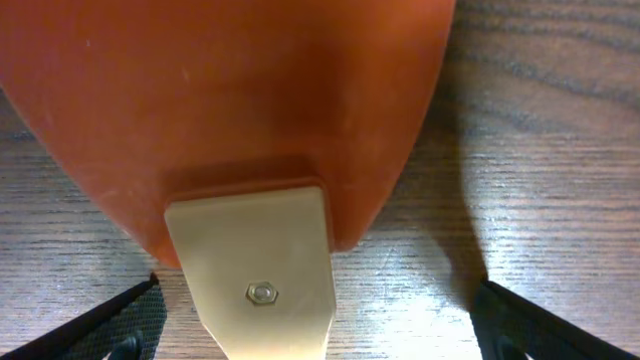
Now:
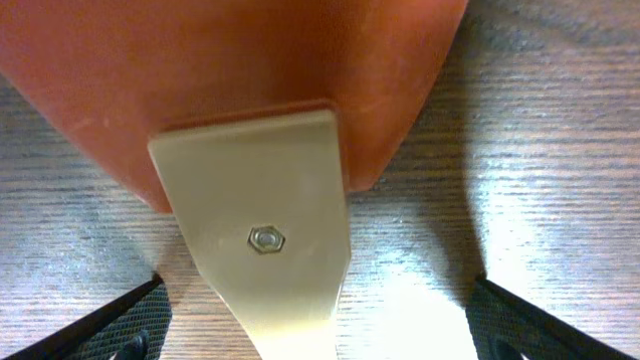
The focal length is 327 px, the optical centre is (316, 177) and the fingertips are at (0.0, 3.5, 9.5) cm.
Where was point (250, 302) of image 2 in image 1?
[246, 343]
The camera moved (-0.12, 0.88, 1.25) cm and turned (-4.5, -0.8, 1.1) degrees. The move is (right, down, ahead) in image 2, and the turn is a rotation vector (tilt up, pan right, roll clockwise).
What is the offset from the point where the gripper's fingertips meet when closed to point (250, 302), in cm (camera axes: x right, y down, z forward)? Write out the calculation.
Same point in image 1: (246, 343)
Lens distortion: small, but the parallax is too slight for a reliable depth
Depth ≈ 7.5 cm
Right of the camera = (x - centre x) * depth / focal length = (250 - 316) * 7.5 / 327 = -1.5 cm
Down from the camera = (y - centre y) * depth / focal length = (302 - 177) * 7.5 / 327 = 2.9 cm
From the fingertips = (right, down, depth) - fingertips = (-1.5, 2.9, 7.5) - (0.0, 3.5, 9.5) = (-1.5, -0.6, -2.0) cm
If I closed now, would that point be between the fingertips? maybe
